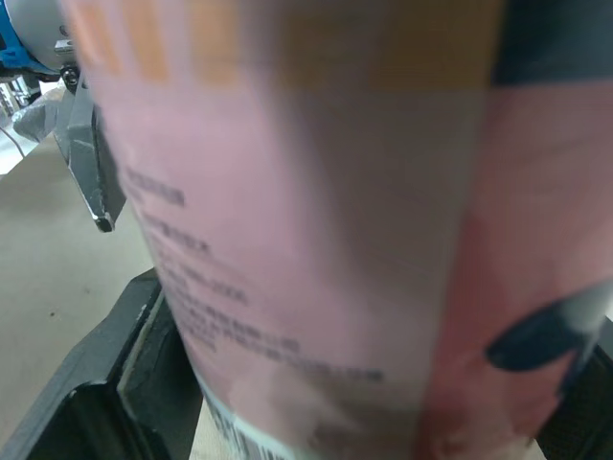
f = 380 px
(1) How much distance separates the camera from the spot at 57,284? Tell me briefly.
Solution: 0.147 metres from the camera.
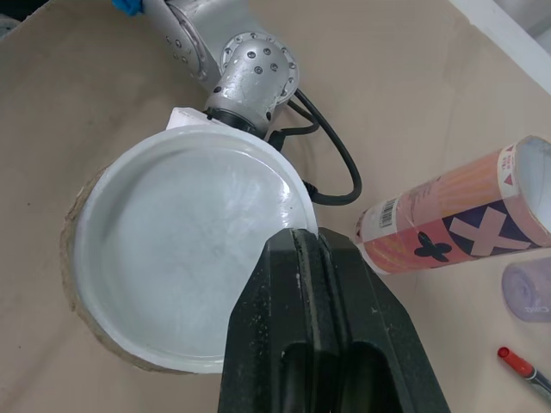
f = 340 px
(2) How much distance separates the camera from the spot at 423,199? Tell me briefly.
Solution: 0.243 metres from the camera.
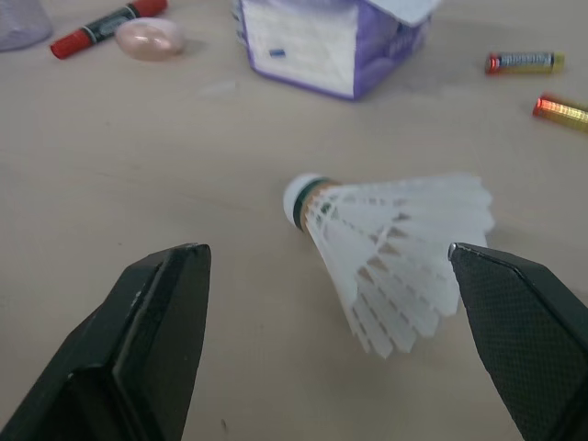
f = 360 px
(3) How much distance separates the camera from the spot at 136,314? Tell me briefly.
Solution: 0.061 metres from the camera.
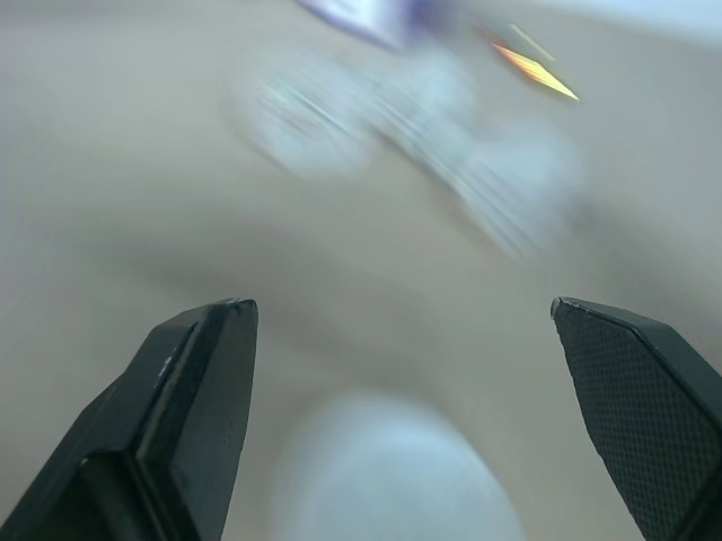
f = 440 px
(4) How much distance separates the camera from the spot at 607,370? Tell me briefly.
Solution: 0.080 metres from the camera.
